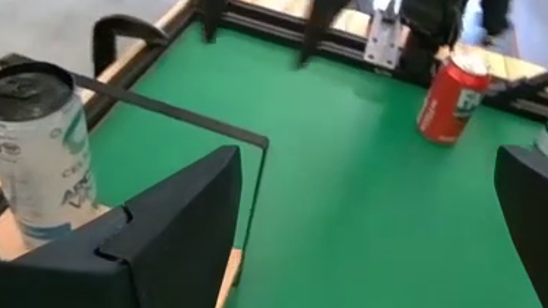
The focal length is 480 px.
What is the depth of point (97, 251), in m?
0.06
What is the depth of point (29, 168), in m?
0.30
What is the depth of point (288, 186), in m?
0.54
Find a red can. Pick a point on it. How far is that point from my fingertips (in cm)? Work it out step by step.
Where the fingertips would meet: at (369, 167), depth ≈ 11.0 cm
Red can: at (462, 78), depth ≈ 58.6 cm
Forward = object depth − fingertip depth = 58.6 − 11.0 = 47.6 cm
Right of the fingertips ≈ 15.9 cm
Down from the fingertips ≈ -2.7 cm
Distance = √(forward² + right² + down²) = √(47.6² + 15.9² + (-2.7)²) = 50.3 cm
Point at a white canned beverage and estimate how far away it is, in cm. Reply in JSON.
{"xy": [31, 111], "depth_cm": 28.2}
